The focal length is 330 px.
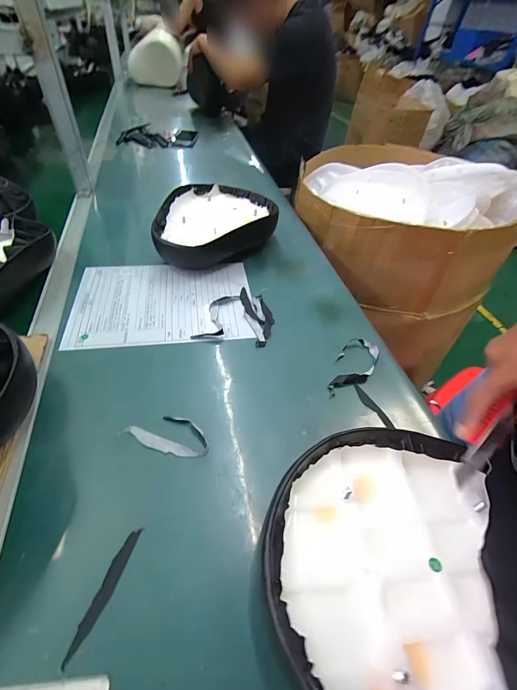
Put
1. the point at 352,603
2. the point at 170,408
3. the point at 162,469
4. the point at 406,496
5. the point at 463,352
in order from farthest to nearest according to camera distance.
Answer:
the point at 463,352 → the point at 170,408 → the point at 162,469 → the point at 406,496 → the point at 352,603

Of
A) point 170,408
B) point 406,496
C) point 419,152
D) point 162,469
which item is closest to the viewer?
point 406,496

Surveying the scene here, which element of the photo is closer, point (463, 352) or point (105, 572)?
point (105, 572)

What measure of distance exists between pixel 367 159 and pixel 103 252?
990 millimetres

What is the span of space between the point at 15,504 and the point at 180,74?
7.873ft

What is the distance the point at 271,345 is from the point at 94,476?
286 millimetres

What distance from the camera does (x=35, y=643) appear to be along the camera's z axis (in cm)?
25.4

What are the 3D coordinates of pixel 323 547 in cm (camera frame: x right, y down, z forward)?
(5.4, 16.8, 27.6)

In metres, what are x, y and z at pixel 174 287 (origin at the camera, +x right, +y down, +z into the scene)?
(-0.150, -0.103, 0.574)

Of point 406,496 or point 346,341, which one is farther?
point 346,341

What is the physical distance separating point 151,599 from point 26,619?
99 mm

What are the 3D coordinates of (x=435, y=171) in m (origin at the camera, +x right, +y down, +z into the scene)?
(0.480, -0.473, 0.894)

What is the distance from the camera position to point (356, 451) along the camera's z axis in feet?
1.064

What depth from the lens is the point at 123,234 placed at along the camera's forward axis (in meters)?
1.118

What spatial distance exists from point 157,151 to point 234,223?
653mm

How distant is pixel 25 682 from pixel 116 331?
371 millimetres

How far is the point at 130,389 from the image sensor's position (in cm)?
41.2

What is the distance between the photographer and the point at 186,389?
1.403 feet

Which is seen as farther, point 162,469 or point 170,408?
point 170,408

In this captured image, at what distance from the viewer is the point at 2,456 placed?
0.337 metres

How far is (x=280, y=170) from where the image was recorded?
4.582 feet

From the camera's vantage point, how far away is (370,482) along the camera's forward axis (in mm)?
311

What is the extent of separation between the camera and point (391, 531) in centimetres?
28.8
